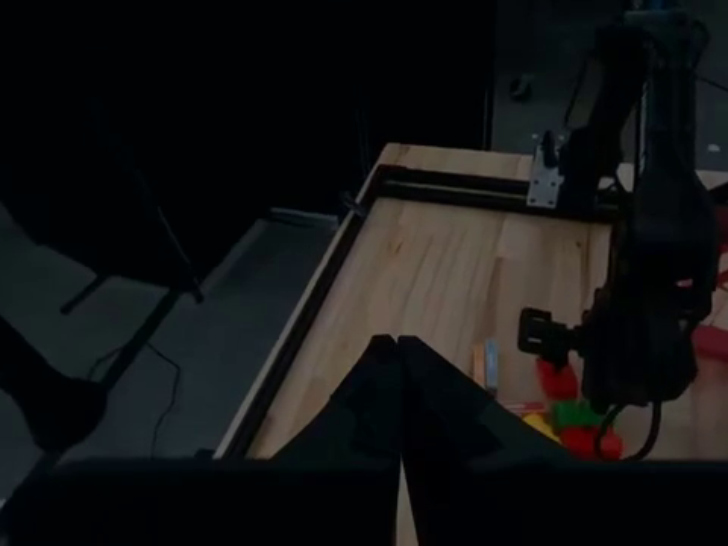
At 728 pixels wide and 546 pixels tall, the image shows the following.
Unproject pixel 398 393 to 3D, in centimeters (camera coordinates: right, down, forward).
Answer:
(0.5, 1.9, 7.7)

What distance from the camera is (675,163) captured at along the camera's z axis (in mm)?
432

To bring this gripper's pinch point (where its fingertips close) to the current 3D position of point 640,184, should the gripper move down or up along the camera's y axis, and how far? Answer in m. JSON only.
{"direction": "up", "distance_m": 0.098}

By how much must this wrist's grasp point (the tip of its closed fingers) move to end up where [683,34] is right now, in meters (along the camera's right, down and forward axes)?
(0.288, -0.242, 0.350)

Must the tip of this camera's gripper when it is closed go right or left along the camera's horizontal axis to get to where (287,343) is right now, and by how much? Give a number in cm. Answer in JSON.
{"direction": "left", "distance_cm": 12.4}

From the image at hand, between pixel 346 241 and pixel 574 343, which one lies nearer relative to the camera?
pixel 574 343

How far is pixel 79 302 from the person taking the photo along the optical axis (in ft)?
6.948

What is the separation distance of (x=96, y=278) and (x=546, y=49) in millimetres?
3063

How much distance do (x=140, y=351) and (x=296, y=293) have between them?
0.648m

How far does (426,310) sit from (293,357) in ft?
0.715

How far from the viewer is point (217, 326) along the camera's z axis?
1.938 m

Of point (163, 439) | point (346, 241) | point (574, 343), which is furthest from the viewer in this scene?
point (163, 439)

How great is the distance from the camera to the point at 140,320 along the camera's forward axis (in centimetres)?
200.2

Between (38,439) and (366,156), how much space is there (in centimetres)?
150.6

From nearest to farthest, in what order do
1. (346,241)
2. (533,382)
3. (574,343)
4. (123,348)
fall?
(574,343) → (533,382) → (346,241) → (123,348)

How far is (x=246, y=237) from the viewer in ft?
7.571

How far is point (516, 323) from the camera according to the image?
733mm

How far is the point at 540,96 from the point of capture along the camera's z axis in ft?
9.454

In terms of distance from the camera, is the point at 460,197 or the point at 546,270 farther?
the point at 460,197

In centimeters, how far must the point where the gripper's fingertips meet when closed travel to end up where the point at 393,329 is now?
64.6

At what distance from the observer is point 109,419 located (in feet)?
5.550

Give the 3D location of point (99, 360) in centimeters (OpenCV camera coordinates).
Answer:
(-103.4, 34.1, 188.5)

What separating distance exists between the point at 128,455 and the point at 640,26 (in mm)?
1737

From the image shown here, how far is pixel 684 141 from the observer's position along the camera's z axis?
17.19 inches

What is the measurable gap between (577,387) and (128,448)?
1501mm

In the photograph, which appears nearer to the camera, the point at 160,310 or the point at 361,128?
the point at 361,128

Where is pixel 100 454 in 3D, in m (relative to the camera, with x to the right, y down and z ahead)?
(-0.876, 0.603, 1.600)
